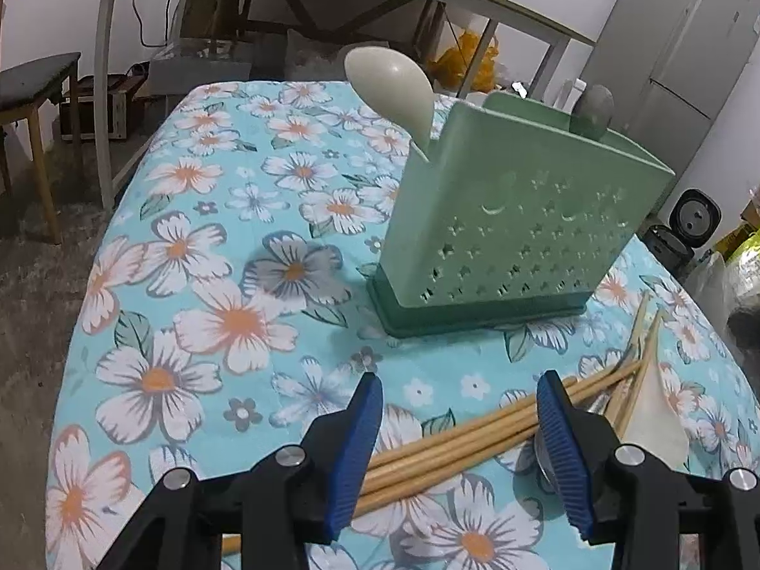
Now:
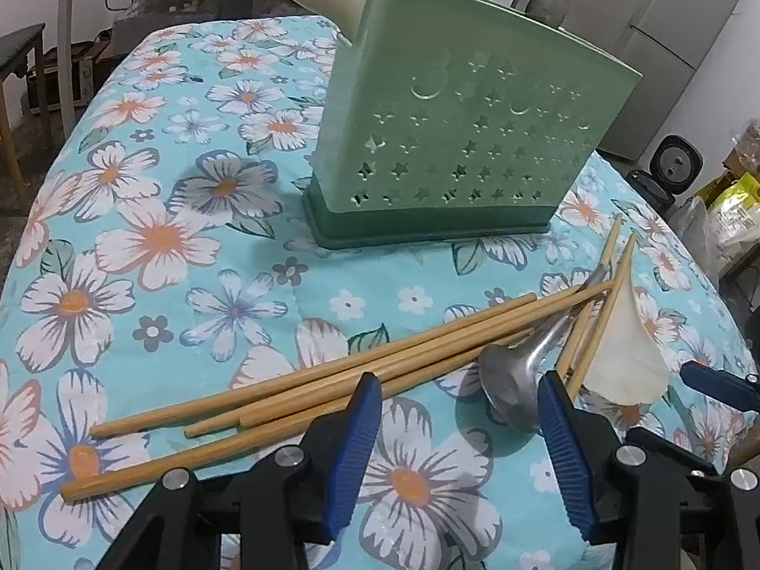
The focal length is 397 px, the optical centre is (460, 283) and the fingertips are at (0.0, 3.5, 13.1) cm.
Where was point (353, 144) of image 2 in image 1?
[428, 252]
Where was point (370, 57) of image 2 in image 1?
[450, 181]
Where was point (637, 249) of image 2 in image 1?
[662, 325]
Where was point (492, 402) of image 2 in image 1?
[543, 475]
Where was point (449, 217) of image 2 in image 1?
[500, 306]
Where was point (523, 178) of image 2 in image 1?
[566, 270]
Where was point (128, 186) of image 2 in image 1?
[199, 264]
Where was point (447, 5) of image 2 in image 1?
[516, 133]
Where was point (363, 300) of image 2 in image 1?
[431, 388]
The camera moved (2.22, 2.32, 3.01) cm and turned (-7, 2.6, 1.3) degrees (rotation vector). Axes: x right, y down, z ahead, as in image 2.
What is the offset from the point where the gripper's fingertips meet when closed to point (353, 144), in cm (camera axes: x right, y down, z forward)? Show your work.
Same point in image 1: (428, 252)
Lens distortion: too large to triangulate
Depth ~ 16.9 cm
Right of the camera ~ -4.9 cm
Down from the camera ~ -6.4 cm
Offset = (right, down, depth) - fingertips = (-4.9, -6.4, 16.9) - (0.0, 3.5, 13.1) = (-4.9, -9.9, 3.8) cm
Would closing now pinch that exact spot? no
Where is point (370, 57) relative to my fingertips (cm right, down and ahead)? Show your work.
Same point in image 1: (450, 181)
Lens distortion: too large to triangulate
Depth ~ 14.0 cm
Right of the camera ~ -3.7 cm
Down from the camera ~ -9.2 cm
Offset = (right, down, depth) - fingertips = (-3.7, -9.2, 14.0) - (0.0, 3.5, 13.1) = (-3.7, -12.7, 0.9) cm
Would closing now pinch that exact spot? no
